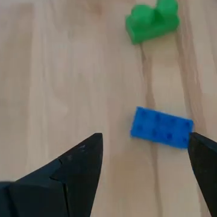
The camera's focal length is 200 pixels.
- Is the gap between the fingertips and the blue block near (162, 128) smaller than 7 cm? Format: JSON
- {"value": false}
